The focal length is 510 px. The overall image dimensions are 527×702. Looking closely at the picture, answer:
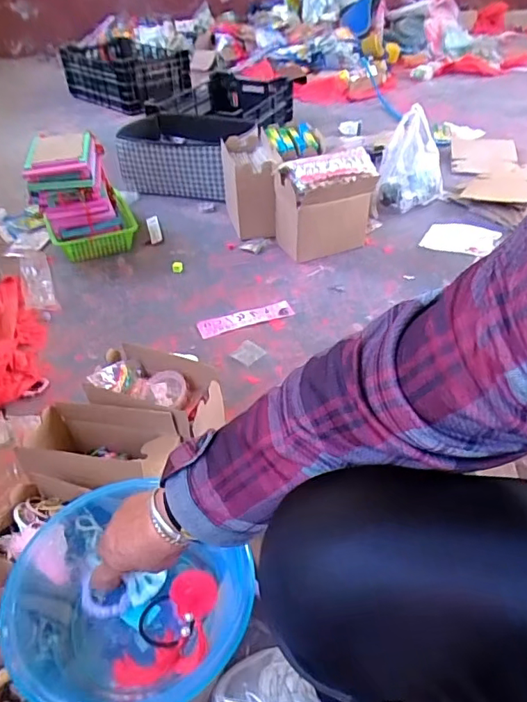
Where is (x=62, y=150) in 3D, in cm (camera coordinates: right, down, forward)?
(-59.1, -58.9, 150.8)

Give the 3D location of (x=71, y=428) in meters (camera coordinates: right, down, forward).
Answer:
(-0.313, 0.126, 0.819)

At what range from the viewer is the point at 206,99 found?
2573mm

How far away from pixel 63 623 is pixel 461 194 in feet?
5.489

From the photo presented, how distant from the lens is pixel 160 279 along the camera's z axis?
1.374m

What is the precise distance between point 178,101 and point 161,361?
1942 mm

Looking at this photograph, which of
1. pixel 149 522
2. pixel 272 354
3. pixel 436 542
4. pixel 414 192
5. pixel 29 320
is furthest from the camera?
pixel 414 192

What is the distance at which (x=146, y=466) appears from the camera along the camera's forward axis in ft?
2.365

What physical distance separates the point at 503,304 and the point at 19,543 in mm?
587

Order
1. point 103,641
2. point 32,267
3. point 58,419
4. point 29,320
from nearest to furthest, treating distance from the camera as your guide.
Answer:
point 103,641 → point 58,419 → point 29,320 → point 32,267

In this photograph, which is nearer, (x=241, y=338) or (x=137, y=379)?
(x=137, y=379)

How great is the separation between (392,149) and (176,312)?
3.232 feet

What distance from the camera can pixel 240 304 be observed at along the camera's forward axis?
50.93 inches

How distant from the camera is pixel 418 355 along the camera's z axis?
0.277 metres

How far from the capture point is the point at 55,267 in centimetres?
151.1

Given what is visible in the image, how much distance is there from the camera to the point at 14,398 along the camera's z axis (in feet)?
3.424

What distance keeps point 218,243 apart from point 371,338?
1.327 m

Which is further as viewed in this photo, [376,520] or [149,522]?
[149,522]

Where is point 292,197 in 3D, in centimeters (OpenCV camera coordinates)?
(7.6, -40.6, 135.2)

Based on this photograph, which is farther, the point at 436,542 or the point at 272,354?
the point at 272,354

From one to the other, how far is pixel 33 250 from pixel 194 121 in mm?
844

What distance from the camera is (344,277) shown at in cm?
135.3

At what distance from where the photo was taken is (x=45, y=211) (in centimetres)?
140.7
